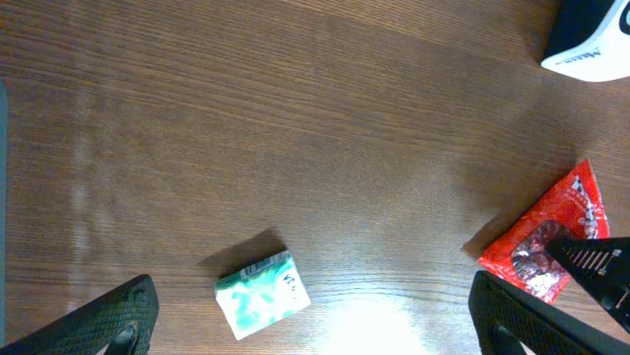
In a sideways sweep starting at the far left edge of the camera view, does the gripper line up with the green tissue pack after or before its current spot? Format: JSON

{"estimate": "before"}

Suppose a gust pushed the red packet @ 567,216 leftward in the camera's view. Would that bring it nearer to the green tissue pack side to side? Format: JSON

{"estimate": "yes"}

